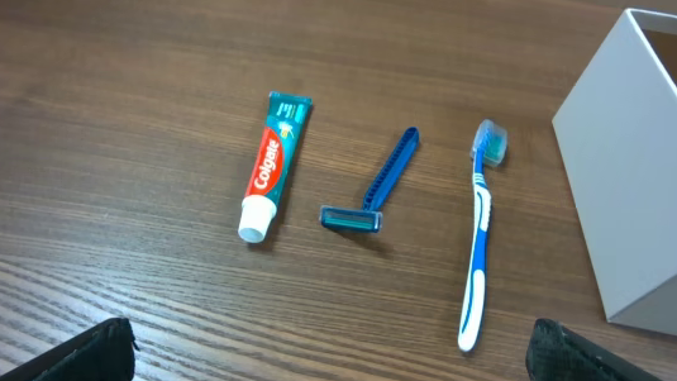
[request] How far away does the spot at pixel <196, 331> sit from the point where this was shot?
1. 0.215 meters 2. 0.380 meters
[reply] 1. 0.215 meters
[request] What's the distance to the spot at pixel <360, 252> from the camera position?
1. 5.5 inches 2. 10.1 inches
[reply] 2. 10.1 inches
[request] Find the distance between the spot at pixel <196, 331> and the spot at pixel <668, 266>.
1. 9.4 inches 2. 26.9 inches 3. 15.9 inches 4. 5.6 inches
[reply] 1. 9.4 inches
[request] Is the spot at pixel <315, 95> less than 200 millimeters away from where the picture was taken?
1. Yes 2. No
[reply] 2. No
